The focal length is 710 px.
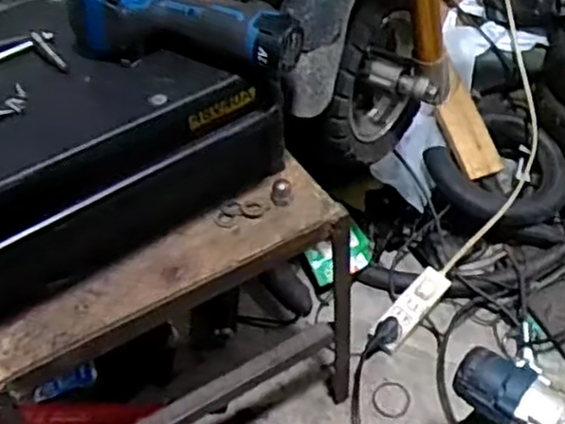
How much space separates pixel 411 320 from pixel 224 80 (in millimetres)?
565

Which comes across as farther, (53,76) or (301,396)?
(301,396)

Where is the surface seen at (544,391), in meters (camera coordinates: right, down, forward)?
(0.251, 0.172, 0.663)

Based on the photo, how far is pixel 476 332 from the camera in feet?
3.390

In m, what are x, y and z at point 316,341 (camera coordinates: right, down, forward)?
(0.042, 0.153, 0.847)

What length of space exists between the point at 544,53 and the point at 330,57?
2.172 ft

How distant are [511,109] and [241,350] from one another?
0.646 meters

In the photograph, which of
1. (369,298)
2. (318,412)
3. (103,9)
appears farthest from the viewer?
(369,298)

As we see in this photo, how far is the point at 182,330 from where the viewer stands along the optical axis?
105.6 centimetres

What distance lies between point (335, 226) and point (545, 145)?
23.47 inches

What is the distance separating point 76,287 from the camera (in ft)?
2.161

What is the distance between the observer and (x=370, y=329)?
101.8 centimetres

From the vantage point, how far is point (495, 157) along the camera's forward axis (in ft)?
3.783

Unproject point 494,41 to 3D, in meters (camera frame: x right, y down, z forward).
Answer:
(0.376, -0.303, 1.207)

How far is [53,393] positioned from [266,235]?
1.504 feet

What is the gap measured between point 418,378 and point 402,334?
66 millimetres

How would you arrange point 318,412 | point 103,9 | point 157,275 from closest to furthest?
point 103,9, point 157,275, point 318,412

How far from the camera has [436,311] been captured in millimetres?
1048

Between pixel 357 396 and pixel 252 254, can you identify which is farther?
pixel 357 396

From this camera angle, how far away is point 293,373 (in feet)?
3.342

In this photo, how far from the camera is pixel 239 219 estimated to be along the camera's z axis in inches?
27.61

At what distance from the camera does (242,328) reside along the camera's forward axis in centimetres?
105.4

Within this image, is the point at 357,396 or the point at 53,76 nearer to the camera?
the point at 53,76
